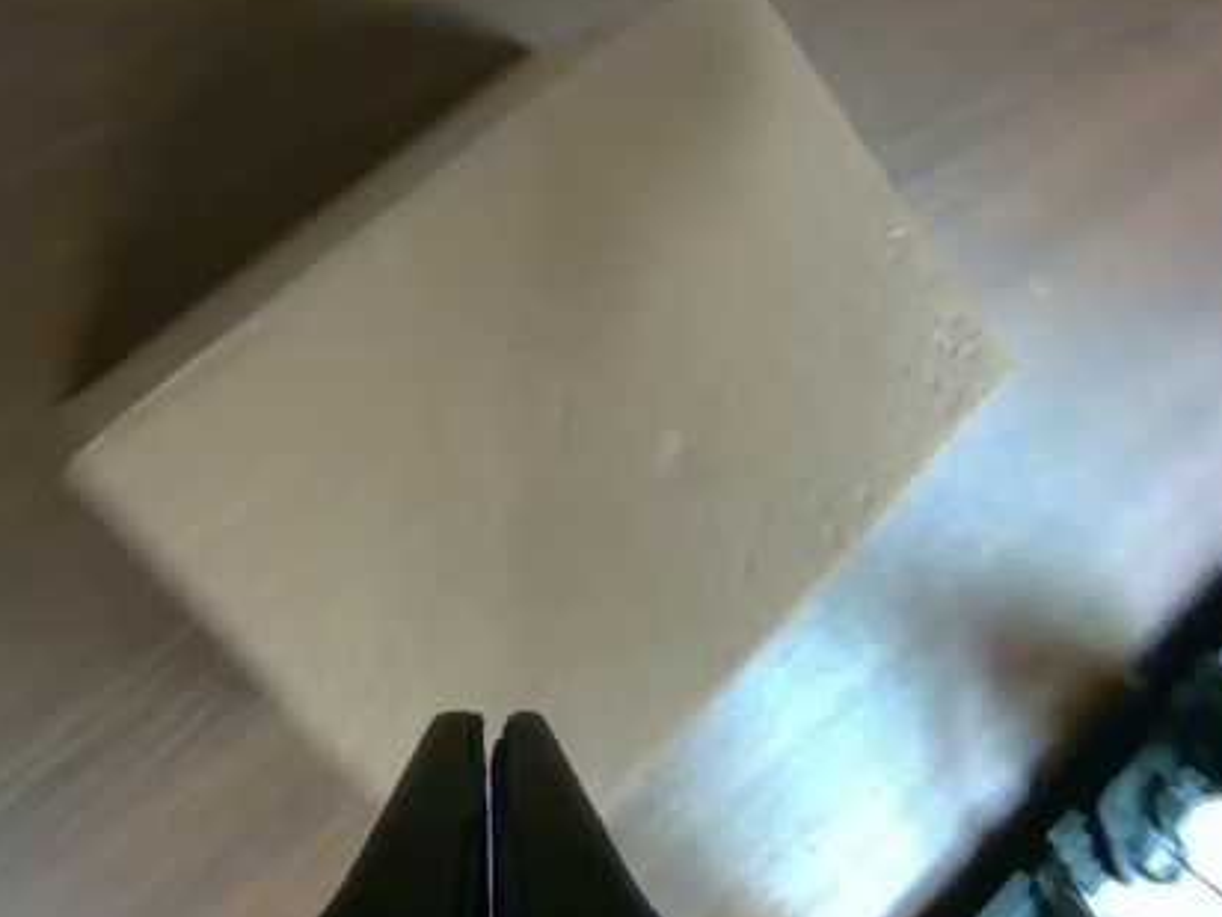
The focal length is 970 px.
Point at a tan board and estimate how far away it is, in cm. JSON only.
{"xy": [502, 452], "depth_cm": 22.2}
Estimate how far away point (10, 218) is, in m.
0.266
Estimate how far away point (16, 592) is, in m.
0.277
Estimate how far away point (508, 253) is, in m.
0.220
